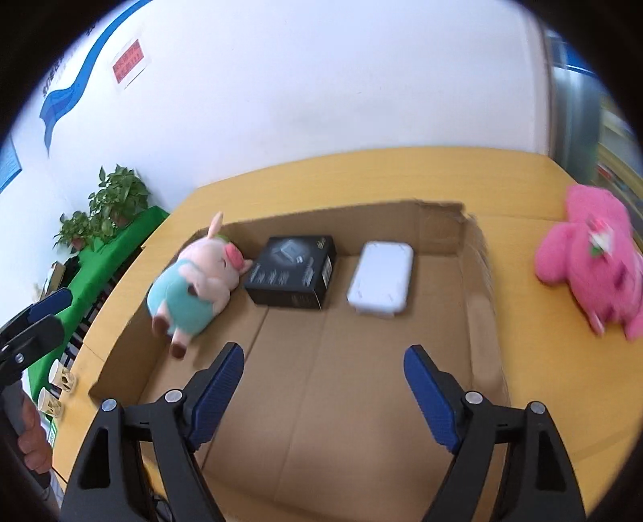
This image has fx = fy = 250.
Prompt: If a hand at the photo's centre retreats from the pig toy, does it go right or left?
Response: right

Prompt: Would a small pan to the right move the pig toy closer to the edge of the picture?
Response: yes

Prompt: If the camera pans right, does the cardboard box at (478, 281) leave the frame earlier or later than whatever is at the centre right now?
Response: later

